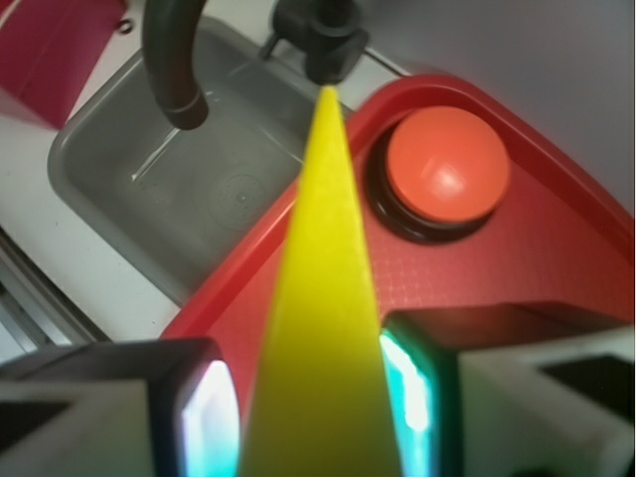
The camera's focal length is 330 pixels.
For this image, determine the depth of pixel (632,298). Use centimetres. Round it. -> around 21 cm
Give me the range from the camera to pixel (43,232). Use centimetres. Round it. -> around 24 cm
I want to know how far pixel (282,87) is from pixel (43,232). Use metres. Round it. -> around 0.21 m
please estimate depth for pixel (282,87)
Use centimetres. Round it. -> around 25 cm
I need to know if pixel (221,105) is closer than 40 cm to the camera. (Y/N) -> Y
